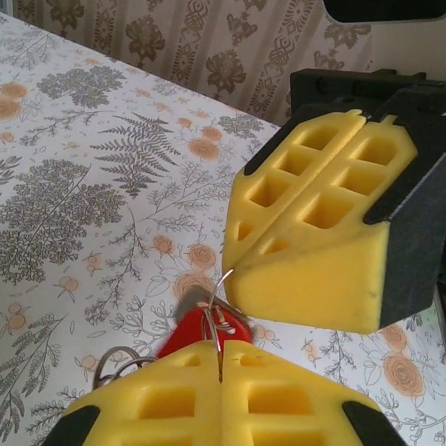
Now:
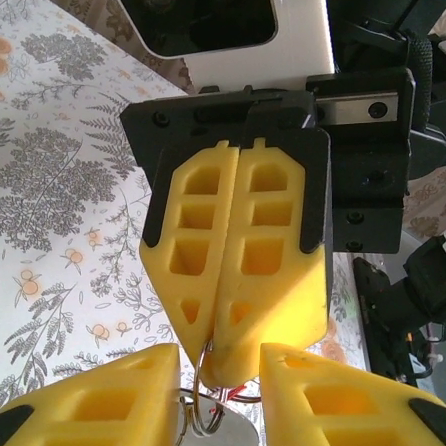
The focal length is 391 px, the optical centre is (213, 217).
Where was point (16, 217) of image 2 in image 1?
[11, 250]
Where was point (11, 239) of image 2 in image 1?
[3, 273]
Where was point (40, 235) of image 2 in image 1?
[34, 266]
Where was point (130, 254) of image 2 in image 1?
[134, 275]
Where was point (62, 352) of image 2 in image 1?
[44, 389]
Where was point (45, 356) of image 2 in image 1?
[24, 394]
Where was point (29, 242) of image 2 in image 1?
[21, 274]
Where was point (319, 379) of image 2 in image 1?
on the gripper
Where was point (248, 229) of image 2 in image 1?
moved
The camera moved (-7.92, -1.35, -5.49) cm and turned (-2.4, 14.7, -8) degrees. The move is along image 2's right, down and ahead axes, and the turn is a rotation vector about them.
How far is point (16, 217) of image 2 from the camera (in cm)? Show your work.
Match in image 1: (11, 250)
Lens distortion: small
Without the rotation = (11, 250) rotated by (2.4, -14.7, 8) degrees = (-141, 196)
Parallax in x = -141 - 16 = -157 px
Pixels from centre = -141 - 213 = -354 px
Depth = (focal length · move right - pixels from centre · move ahead) / parallax = (391 · (-7.92) - (-354) · (-5.49)) / (-157) = (-3096.72 - 1943.46) / (-157) = -5040.18 / (-157) = 32.1 cm
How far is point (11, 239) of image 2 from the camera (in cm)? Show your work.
Match in image 1: (3, 273)
Lens distortion: small
Without the rotation = (3, 273) rotated by (2.4, -14.7, 8) degrees = (-156, 222)
Parallax in x = -156 - 11 = -167 px
Pixels from centre = -156 - 213 = -369 px
Depth = (focal length · move right - pixels from centre · move ahead) / parallax = (391 · (-7.92) - (-369) · (-5.49)) / (-167) = (-3096.72 - 2025.81) / (-167) = -5122.53 / (-167) = 30.7 cm
